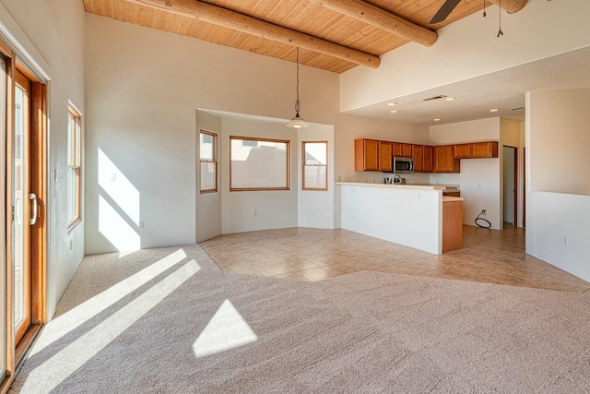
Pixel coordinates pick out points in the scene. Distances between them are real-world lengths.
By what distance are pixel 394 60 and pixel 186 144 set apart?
4.04 meters

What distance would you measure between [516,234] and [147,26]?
8114mm

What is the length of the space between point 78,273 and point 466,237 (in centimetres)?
667

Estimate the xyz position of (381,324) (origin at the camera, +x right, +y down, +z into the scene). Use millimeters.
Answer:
(708, 1045, 2424)

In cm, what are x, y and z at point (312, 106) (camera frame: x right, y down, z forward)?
(37, -198, 645)

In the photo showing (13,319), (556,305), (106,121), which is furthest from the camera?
(106,121)

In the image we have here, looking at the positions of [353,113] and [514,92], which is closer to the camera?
[514,92]

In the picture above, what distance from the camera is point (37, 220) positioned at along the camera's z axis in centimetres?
238

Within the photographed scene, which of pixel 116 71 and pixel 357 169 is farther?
pixel 357 169

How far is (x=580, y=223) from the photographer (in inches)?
147

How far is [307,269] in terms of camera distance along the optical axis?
3.90 meters

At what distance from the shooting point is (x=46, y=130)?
2428 mm

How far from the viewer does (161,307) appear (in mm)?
2754

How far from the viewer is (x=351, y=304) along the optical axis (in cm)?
282

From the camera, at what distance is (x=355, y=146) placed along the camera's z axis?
23.3 feet

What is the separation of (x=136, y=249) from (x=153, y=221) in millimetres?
504

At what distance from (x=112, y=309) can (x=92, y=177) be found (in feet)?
8.65

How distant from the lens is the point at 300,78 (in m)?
6.34

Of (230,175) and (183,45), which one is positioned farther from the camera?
(230,175)

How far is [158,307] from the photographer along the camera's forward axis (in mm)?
2754

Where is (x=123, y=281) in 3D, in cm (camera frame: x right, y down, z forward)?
(-199, 98, 343)

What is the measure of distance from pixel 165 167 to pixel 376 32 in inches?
163

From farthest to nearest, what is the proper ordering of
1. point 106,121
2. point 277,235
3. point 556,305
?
1. point 277,235
2. point 106,121
3. point 556,305
